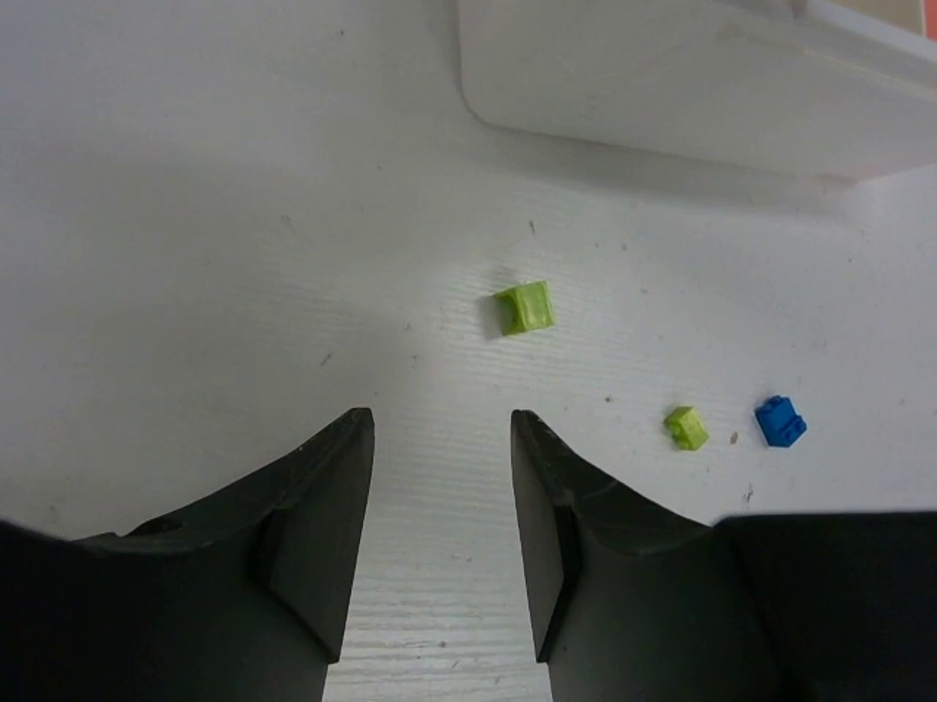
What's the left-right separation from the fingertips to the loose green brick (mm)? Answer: Right: 25 millimeters.
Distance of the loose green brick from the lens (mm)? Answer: About 196 millimeters.
